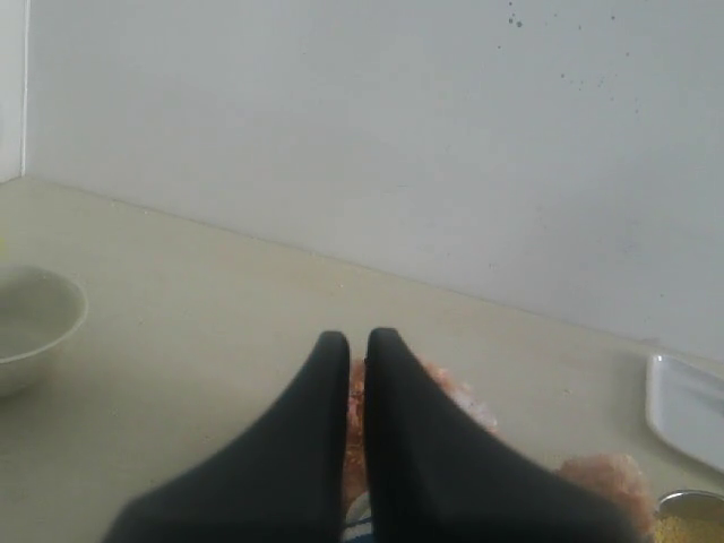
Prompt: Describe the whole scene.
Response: A pale tabletop stretches out beneath a light grey wall with some dark specks on it. A pale bowl sits at the left, and a white tray and a round container with yellowish contents are at the right. Dark gripper fingers in the foreground partly hide some pinkish-orange, textured material and something striped blue and white.

Prompt: which is nearer, the point at (460,423) or the point at (322,269)
Response: point at (460,423)

Prompt: The pale round bowl at (33,326) to the point at (460,423), how far? In m, please. Digits only.
Response: 0.463

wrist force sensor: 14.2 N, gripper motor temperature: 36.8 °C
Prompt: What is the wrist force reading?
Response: The wrist force sensor reads 14.2 N.

Prompt: I'm checking: the pale round bowl at (33,326) further than 0.7 metres from the camera?
Response: Nope.

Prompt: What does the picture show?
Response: A dark two-fingered gripper reaches over a pale surface with a few items on it, in front of a plain wall.

